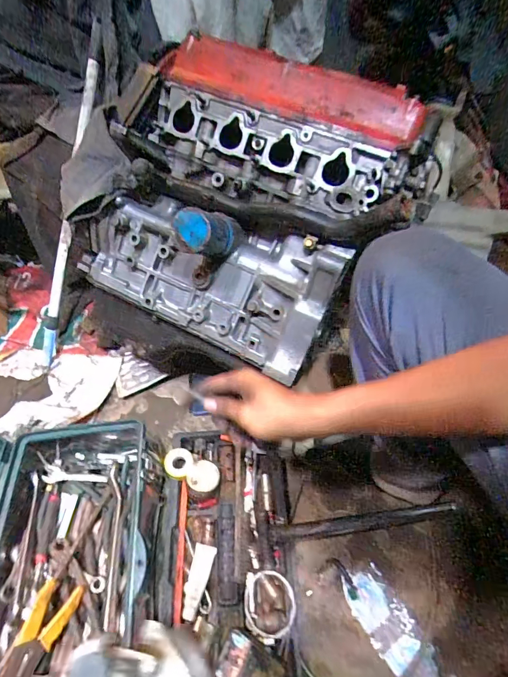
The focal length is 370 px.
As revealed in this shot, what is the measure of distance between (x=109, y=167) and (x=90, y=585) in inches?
26.22

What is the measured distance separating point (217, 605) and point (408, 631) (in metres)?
0.30

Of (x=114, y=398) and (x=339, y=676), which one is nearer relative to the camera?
(x=339, y=676)

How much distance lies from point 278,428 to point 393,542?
1.411ft

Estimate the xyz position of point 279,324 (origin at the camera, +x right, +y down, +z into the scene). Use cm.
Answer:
(4.0, -2.2, 59.3)

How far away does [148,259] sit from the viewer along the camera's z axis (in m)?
0.67

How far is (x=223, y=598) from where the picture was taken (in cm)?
59.4

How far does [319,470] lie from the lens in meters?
0.73

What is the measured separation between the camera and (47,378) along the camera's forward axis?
34.02 inches

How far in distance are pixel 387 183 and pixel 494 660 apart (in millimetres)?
724

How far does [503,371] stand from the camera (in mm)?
354

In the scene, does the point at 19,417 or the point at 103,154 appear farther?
the point at 19,417

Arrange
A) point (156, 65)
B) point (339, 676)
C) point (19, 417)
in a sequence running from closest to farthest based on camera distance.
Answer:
point (339, 676)
point (156, 65)
point (19, 417)

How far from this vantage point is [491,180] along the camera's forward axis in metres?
1.03

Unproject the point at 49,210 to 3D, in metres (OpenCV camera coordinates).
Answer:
(-0.460, -0.288, 0.839)

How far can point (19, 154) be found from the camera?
757mm

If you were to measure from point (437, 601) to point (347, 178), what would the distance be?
27.29 inches

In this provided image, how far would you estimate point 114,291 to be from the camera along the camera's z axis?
2.295 ft

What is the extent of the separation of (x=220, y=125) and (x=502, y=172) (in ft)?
2.95

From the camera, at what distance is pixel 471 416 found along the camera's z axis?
0.36m

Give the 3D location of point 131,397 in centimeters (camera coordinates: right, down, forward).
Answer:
(-27.4, 13.3, 83.6)

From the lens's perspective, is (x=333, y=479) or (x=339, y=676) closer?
(x=339, y=676)

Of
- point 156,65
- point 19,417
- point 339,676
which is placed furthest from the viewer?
point 19,417
